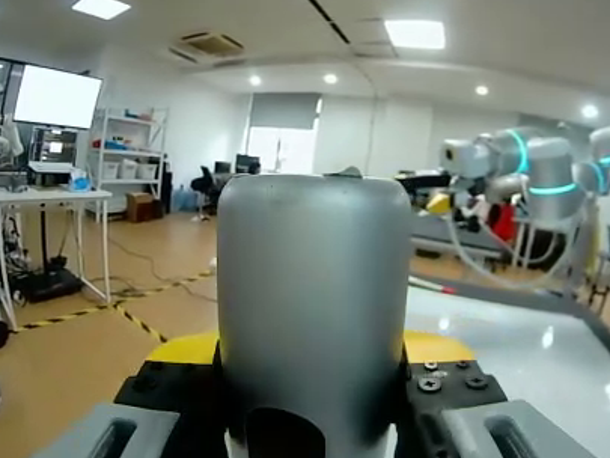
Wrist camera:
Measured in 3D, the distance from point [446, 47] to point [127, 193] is 460 centimetres.
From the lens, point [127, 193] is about 408 centimetres away.
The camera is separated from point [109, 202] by 403 centimetres.
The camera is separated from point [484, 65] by 312 centimetres.
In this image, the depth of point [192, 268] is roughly 279 centimetres.
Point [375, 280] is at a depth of 7 centimetres.
